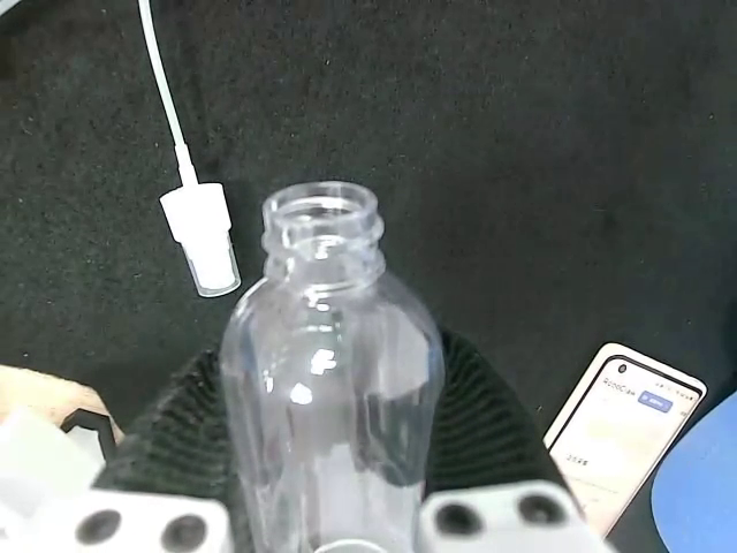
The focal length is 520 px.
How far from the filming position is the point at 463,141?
0.227m

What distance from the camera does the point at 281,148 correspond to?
0.697 feet

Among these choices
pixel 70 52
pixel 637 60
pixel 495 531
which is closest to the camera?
pixel 495 531

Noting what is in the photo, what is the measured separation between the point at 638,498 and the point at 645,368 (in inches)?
3.65

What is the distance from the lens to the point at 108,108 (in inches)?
7.69

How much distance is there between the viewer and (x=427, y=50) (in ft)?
0.696

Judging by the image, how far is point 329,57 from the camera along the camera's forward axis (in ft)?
0.675

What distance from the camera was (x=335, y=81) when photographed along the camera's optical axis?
0.209 meters

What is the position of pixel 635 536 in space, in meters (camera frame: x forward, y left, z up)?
(0.324, -0.169, -0.165)

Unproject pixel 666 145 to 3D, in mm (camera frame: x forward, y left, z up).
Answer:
(244, -141, 58)

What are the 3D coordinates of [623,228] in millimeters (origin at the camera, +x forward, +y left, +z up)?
(254, -127, 20)

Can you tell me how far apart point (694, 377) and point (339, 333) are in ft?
0.872

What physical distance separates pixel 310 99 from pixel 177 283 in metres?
0.094

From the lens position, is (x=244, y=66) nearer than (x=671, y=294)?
Yes

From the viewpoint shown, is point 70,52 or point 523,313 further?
point 523,313

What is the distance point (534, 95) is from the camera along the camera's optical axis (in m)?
0.226

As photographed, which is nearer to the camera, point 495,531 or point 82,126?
point 495,531

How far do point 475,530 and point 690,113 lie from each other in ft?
0.787

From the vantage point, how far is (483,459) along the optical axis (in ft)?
0.291

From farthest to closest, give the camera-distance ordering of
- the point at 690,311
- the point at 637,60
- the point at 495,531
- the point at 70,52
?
1. the point at 690,311
2. the point at 637,60
3. the point at 70,52
4. the point at 495,531

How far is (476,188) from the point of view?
0.235m

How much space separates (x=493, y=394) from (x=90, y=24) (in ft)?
0.605

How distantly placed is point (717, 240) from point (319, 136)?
207 millimetres
